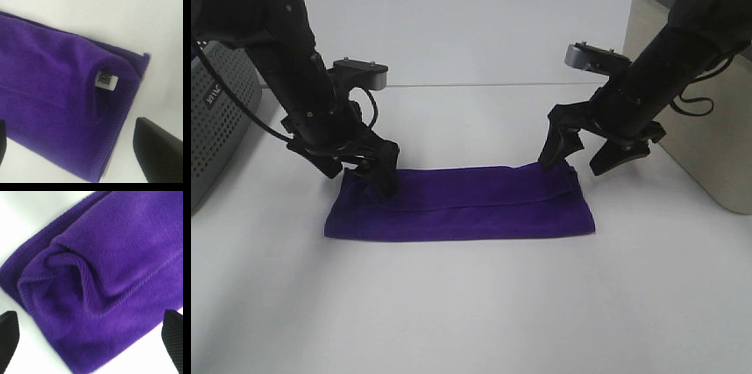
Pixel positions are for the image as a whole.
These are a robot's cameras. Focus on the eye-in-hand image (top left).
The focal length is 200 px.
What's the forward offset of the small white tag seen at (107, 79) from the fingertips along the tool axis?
Approx. 5.0cm.
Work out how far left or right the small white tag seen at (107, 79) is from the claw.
Approximately 3.3cm right.
